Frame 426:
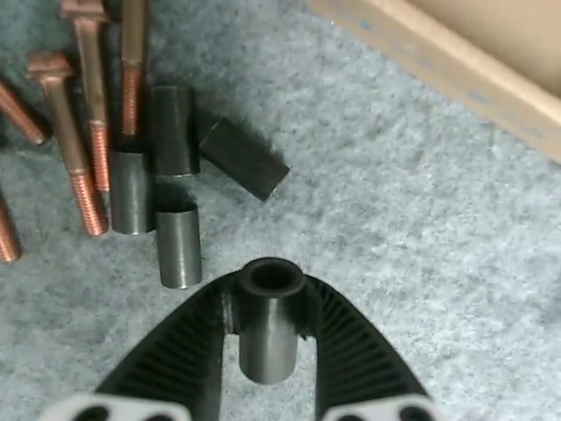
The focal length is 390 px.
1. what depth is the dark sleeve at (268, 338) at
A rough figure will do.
Approx. 4 in
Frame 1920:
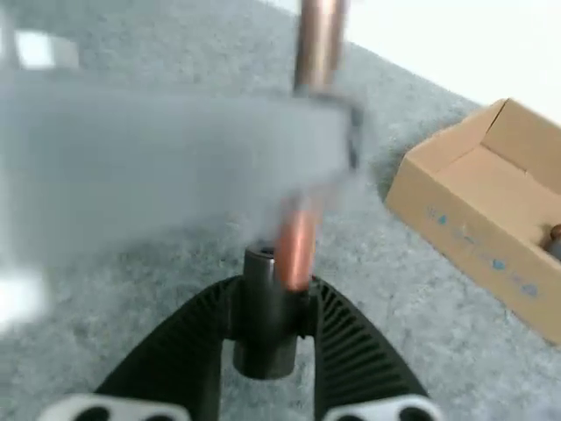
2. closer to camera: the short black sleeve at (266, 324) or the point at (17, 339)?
The short black sleeve at (266, 324)
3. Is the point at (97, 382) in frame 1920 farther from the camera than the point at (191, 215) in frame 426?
Yes
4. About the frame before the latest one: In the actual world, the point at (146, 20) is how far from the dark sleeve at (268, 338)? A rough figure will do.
Approx. 5 in
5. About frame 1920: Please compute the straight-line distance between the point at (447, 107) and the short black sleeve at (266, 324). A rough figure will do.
Approx. 15 in
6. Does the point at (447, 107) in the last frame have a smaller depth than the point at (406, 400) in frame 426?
No
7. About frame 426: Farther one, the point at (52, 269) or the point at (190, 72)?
The point at (52, 269)
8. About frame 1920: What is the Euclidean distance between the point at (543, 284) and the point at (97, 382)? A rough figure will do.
Approx. 10 in
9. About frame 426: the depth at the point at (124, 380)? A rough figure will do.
Approx. 3 in
